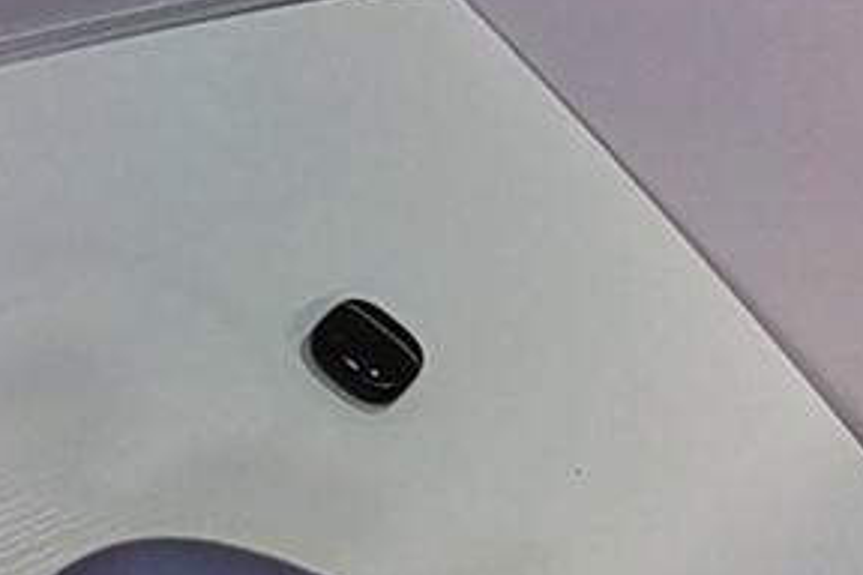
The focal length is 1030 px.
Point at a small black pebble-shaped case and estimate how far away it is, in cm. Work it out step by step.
Pixel: (364, 348)
Edges: (321, 317), (406, 388)
Apparent size = √((406 − 321)² + (388 − 317)²) = 111 px
True size ≈ 5.4 cm
Depth = focal length × true size ÷ apparent size = 1030 × 5.4 ÷ 111 = 50.1 cm
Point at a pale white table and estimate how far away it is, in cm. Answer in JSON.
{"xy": [187, 193], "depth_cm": 53.8}
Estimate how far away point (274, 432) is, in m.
0.466
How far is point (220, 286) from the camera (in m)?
0.507
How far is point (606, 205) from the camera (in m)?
0.663
